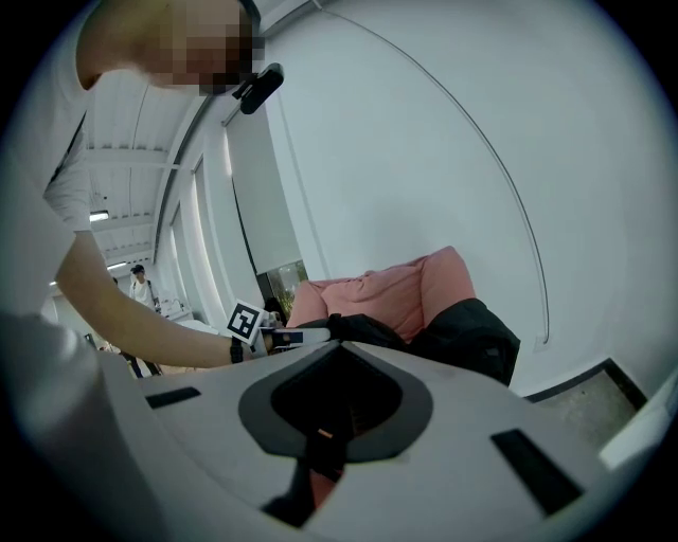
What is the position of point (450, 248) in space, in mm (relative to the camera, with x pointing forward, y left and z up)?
(444, -343, 57)

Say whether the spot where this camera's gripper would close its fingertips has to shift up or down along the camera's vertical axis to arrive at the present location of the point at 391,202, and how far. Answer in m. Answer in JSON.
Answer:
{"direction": "up", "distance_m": 0.268}

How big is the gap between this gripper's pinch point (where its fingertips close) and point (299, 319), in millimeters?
512

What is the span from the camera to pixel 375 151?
487 mm

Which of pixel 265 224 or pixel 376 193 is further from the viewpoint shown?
pixel 265 224

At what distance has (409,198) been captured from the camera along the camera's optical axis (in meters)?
0.479

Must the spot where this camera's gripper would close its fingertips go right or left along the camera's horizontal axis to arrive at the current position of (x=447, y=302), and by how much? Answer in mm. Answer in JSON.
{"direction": "right", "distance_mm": 277}

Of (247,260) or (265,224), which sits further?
(247,260)

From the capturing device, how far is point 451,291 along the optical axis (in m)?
0.368

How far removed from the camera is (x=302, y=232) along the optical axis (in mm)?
674

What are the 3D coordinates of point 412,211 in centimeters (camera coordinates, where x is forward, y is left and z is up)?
(48.3, -23.4, 18.0)

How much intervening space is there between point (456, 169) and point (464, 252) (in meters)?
0.262

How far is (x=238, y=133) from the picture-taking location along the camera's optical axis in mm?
1037

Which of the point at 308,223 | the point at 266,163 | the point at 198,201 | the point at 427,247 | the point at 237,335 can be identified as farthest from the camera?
the point at 198,201

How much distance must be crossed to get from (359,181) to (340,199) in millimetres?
98

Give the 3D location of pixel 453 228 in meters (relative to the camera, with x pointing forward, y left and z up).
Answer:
(0.435, -0.354, 0.120)

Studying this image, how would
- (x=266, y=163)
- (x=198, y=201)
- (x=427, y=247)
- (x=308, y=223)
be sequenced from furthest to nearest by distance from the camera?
(x=198, y=201)
(x=266, y=163)
(x=308, y=223)
(x=427, y=247)

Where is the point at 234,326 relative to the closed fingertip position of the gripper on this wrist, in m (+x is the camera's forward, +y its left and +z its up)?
(0.145, 0.188, -0.057)

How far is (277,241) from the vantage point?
3.453 ft

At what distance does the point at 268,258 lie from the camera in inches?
45.06

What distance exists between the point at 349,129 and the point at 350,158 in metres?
0.123

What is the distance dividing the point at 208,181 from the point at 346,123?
48.33 inches

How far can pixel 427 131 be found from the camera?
1.291 feet

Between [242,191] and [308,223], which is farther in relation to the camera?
[242,191]

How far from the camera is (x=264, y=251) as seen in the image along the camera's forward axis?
1149 millimetres

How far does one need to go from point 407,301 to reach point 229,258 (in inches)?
49.65

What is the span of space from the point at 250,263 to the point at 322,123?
115.9 centimetres
